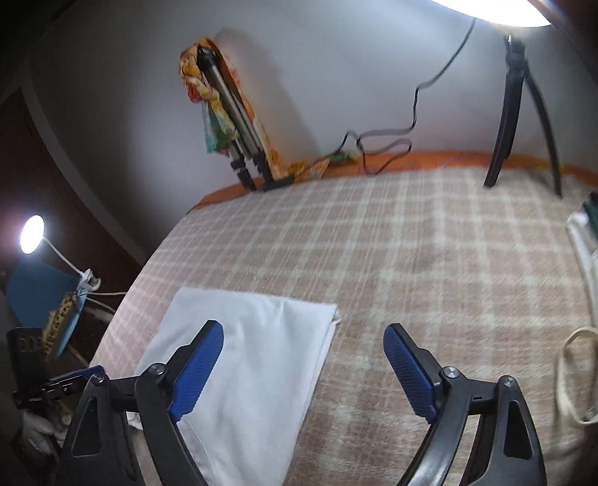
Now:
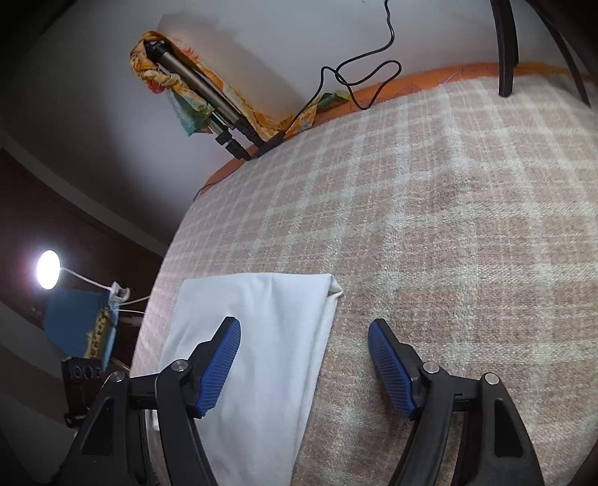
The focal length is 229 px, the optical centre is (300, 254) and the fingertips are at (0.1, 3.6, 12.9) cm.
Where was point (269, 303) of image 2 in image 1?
[280, 320]
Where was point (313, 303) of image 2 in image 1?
[321, 325]
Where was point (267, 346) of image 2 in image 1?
[278, 354]
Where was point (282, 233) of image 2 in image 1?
[288, 267]
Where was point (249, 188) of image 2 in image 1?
[254, 219]
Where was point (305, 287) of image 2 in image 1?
[315, 312]
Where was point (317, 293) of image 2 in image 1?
[325, 318]
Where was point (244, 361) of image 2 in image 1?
[252, 364]
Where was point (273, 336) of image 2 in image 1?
[285, 346]
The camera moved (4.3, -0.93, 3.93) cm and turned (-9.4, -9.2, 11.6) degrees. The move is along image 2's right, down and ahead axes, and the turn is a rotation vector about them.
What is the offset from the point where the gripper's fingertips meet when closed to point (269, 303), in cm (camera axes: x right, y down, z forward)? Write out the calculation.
Match in image 1: (280, 320)
Lens distortion: small
Without the rotation = (280, 320) rotated by (9.4, 9.2, -11.6) degrees = (326, 280)
Disparity in x = 326 - 269 = 57 px
Pixels from centre = 326 - 300 = 26 px
Depth = (focal length * move right - pixels from centre * move ahead) / disparity = (229 * 4.3 - 26 * 3.93) / 57 = (984.7 - 102.18) / 57 = 882.52 / 57 = 15.5 cm
Right of the camera = (x - centre x) * depth / focal length = (269 - 300) * 15.5 / 229 = -2.1 cm
Down from the camera = (y - centre y) * depth / focal length = (303 - 254) * 15.5 / 229 = 3.3 cm
From the fingertips = (right, down, depth) - fingertips = (-2.1, 3.3, 15.5) - (0.1, 3.6, 12.9) = (-2.2, -0.3, 2.6) cm
Between the fingers? no
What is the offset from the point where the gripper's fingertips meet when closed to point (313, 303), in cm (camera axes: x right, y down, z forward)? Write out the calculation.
Match in image 1: (321, 325)
Lens distortion: small
Without the rotation = (321, 325) rotated by (9.4, 9.2, -11.6) degrees = (368, 278)
Disparity in x = 368 - 313 = 55 px
Pixels from centre = 368 - 300 = 68 px
Depth = (focal length * move right - pixels from centre * move ahead) / disparity = (229 * 4.3 - 68 * 3.93) / 55 = (984.7 - 267.24) / 55 = 717.46 / 55 = 13.0 cm
Right of the camera = (x - centre x) * depth / focal length = (313 - 300) * 13.0 / 229 = 0.7 cm
Down from the camera = (y - centre y) * depth / focal length = (303 - 254) * 13.0 / 229 = 2.8 cm
From the fingertips = (right, down, depth) - fingertips = (0.7, 2.8, 13.0) - (0.1, 3.6, 12.9) = (0.6, -0.8, 0.1) cm
Between the fingers? yes
